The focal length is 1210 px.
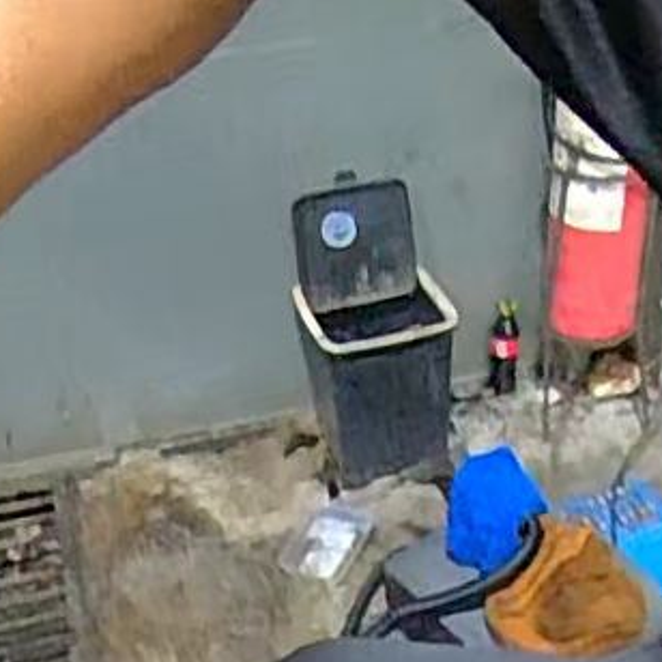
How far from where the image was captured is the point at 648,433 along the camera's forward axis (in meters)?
2.039

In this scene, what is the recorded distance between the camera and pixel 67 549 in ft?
6.407

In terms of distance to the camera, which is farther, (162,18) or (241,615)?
(241,615)

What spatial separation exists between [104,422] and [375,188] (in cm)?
62.8

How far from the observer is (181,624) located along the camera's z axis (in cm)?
179.5

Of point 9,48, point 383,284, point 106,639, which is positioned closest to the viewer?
point 9,48

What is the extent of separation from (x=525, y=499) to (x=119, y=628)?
26.41 inches

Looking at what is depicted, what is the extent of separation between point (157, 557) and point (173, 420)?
30.7 centimetres

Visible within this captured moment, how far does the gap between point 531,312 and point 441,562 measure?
670 millimetres

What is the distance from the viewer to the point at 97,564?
1907 mm

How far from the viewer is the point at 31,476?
2.051 metres

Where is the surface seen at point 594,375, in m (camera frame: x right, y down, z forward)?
(0.473, 0.079, 2.151)

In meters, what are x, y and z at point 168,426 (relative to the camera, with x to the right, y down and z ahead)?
(-0.284, 0.168, 2.134)

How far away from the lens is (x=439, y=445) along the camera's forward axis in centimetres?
209.9

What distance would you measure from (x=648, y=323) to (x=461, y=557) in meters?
0.690

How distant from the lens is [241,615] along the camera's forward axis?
179.1cm

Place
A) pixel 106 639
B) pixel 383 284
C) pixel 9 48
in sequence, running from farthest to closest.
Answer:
pixel 383 284 > pixel 106 639 > pixel 9 48

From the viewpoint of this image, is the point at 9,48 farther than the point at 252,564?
No

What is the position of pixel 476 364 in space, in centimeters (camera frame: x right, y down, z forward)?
(25.8, 5.9, 213.8)

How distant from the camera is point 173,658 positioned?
5.710 feet

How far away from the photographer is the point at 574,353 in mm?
2166

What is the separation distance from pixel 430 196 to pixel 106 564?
78.4 centimetres
